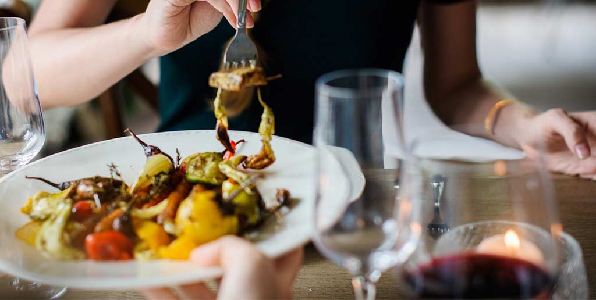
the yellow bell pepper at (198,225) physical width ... 36 mm.
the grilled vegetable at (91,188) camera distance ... 776 mm.
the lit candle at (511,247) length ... 45 mm.
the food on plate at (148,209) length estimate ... 213 mm.
